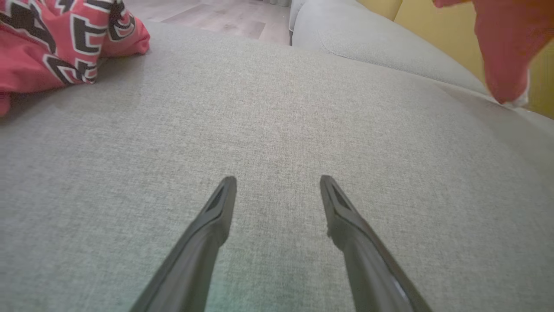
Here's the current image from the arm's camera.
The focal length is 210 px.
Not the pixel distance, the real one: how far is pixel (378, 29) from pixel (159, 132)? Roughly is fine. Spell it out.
eight hundred seventy-four millimetres
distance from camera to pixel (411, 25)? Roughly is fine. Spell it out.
one thousand one hundred thirty-nine millimetres
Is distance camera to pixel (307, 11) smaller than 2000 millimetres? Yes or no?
yes
